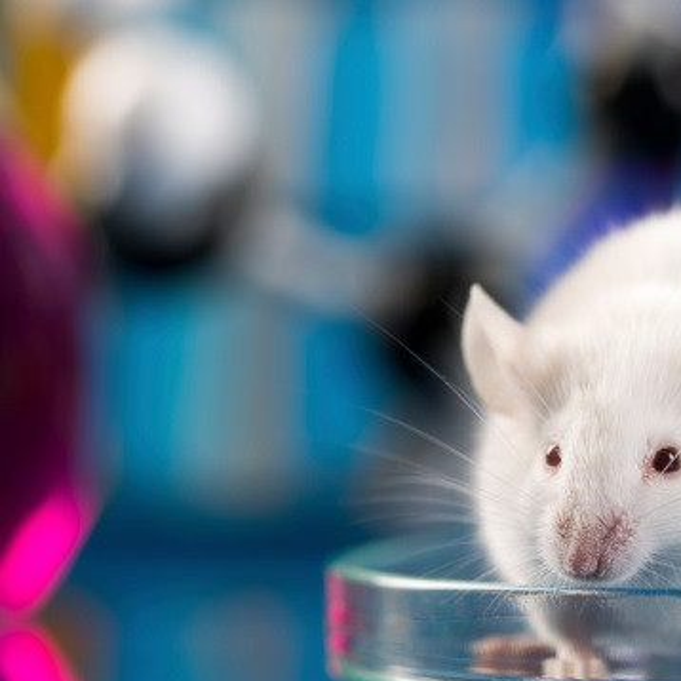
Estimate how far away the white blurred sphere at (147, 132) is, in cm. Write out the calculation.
Endpoints: (158, 24), (158, 269)
Real span ≈ 3.1 cm
Span in pixels = 269 - 24 = 245 px
Focal length ≈ 3120 px
Depth = focal length · real span / span in pixels = 3120 · 3.1 / 245 = 39.5 cm
